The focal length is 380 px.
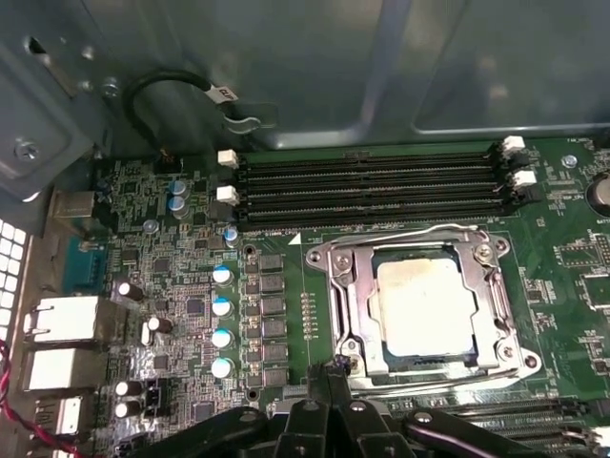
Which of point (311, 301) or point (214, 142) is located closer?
point (311, 301)

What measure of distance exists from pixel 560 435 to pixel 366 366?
0.086m

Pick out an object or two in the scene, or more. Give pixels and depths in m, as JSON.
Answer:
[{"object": "cpu", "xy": [425, 307], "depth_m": 0.174}]

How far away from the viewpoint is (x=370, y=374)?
16.6 centimetres

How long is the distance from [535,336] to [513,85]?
12.0 cm

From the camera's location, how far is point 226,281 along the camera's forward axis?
17.9 cm

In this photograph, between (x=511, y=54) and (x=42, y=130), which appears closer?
(x=42, y=130)

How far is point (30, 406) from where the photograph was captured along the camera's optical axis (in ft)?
0.478

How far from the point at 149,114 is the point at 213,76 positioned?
37 millimetres

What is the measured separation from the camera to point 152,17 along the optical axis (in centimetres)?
13.4

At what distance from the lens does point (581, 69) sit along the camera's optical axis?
0.561ft

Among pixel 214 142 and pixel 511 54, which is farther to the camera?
pixel 214 142

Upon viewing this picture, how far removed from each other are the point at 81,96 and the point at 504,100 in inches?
7.59

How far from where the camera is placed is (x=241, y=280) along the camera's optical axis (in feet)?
0.607

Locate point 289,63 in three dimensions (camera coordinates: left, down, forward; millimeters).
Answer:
(6, -72, 160)

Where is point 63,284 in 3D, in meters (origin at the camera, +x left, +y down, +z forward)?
(0.109, 0.023, 0.169)

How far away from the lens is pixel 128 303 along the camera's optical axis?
18.0 cm

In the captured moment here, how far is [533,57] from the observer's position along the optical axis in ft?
0.532
